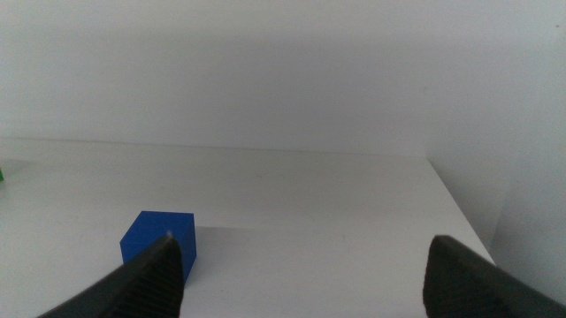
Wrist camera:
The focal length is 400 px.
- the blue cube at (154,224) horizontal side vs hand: left
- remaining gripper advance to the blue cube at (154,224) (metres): 0.23
